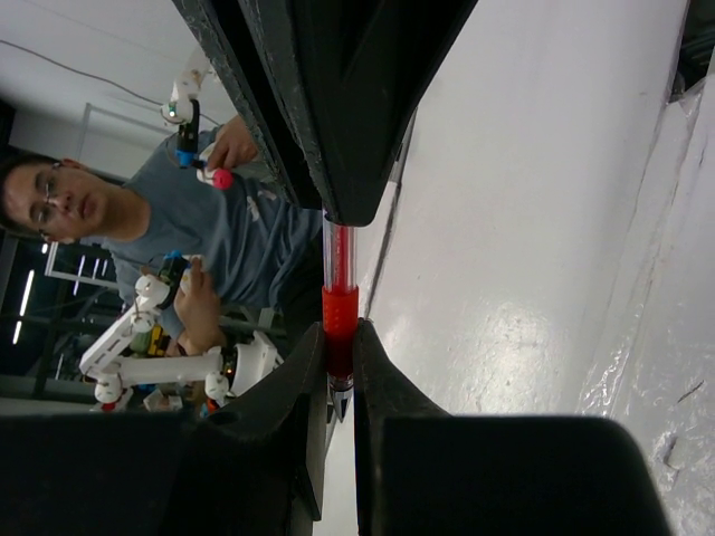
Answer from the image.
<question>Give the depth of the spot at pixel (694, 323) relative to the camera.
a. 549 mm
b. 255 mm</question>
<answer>b.</answer>
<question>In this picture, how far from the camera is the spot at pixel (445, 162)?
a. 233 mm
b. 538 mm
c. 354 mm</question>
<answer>b.</answer>
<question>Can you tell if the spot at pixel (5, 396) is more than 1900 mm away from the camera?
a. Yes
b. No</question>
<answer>a.</answer>
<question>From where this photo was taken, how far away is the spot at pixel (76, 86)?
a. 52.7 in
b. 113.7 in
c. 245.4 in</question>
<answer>b.</answer>
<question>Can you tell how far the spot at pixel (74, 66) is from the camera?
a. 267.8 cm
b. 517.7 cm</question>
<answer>a.</answer>
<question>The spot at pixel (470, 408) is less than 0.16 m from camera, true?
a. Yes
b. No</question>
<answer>b.</answer>
